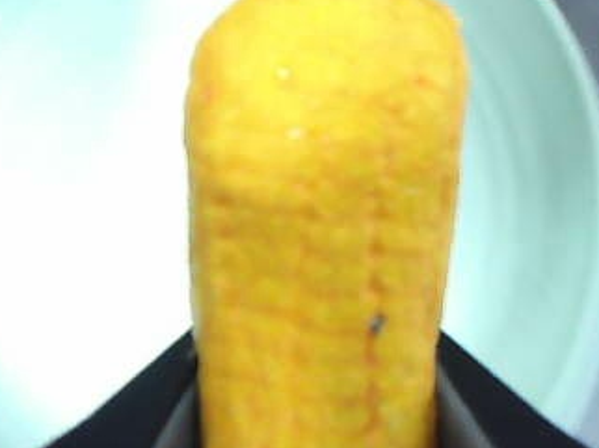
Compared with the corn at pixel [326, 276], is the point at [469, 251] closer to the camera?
no

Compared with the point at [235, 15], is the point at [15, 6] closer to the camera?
no

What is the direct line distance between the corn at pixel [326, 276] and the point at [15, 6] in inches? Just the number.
6.0

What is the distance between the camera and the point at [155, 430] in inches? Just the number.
3.8

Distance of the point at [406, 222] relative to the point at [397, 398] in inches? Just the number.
0.8

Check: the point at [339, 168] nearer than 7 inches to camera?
yes

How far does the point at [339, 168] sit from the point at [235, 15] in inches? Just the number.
0.9

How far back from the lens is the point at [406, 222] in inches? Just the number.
3.7

